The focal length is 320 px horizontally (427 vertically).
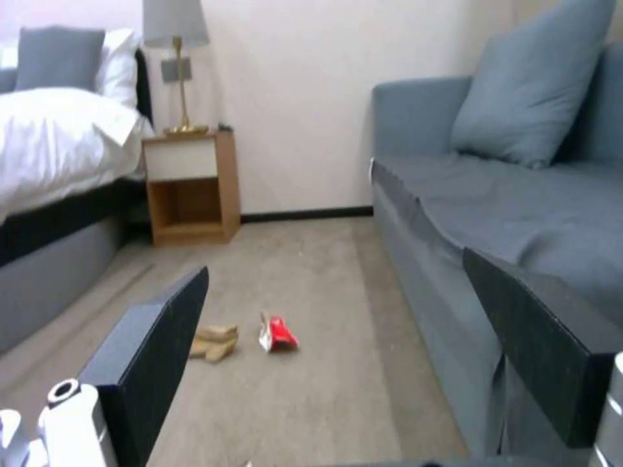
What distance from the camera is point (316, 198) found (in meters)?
1.949

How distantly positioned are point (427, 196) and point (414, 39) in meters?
1.257

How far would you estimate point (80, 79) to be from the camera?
1.518m

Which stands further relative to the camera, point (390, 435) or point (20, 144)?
point (20, 144)

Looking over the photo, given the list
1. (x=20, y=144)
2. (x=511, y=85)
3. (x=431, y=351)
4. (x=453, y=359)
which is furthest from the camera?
(x=511, y=85)

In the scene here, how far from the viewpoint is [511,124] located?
3.654 ft

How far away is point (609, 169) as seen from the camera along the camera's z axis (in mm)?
908

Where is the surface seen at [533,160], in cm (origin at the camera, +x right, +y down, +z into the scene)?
(72.7, -16.8, 103.4)

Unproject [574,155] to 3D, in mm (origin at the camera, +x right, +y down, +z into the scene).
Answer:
(923, -194, 1108)

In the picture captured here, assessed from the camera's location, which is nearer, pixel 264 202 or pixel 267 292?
pixel 267 292

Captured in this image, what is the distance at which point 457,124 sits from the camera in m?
1.532

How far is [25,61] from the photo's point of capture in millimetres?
1501

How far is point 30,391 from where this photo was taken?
800mm

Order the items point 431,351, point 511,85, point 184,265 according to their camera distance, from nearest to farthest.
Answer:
1. point 431,351
2. point 511,85
3. point 184,265

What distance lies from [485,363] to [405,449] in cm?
21.6

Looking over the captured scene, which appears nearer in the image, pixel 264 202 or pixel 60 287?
pixel 60 287

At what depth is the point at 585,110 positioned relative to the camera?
105.9cm

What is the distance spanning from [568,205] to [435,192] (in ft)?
0.872

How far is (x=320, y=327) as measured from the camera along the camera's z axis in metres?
0.955

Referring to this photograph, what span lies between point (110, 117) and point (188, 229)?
54.3 cm

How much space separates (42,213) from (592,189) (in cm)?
160.3

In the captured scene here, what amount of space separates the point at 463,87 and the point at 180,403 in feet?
5.324

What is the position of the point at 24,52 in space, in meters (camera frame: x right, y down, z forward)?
(-1.364, -0.632, 1.513)
